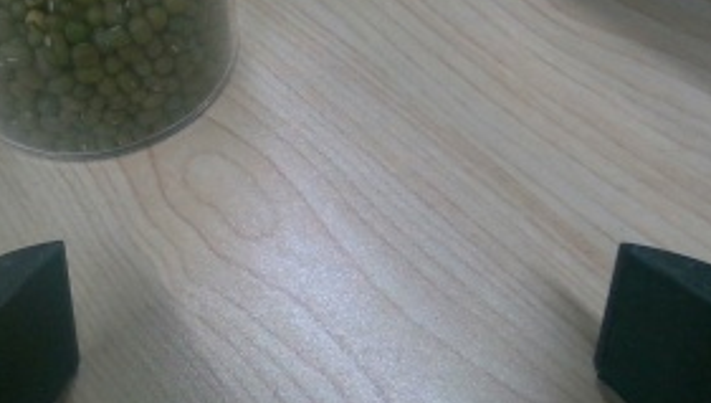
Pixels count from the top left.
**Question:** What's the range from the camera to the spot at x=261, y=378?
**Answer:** 0.076 m

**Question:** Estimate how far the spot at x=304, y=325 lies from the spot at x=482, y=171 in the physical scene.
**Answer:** 0.040 m

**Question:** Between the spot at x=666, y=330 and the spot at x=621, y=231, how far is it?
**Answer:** 0.029 m

